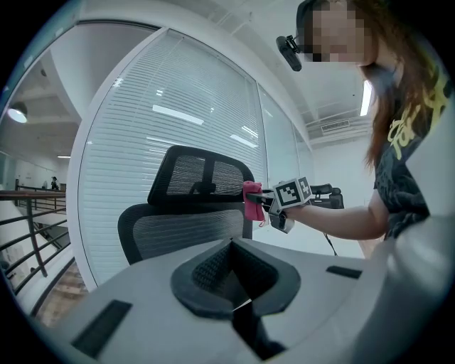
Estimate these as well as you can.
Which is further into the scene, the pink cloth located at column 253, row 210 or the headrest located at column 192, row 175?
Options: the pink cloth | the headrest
the pink cloth

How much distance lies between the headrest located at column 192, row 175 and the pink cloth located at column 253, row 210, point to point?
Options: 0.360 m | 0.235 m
0.235 m

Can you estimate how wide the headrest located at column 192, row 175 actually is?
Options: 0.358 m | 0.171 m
0.171 m

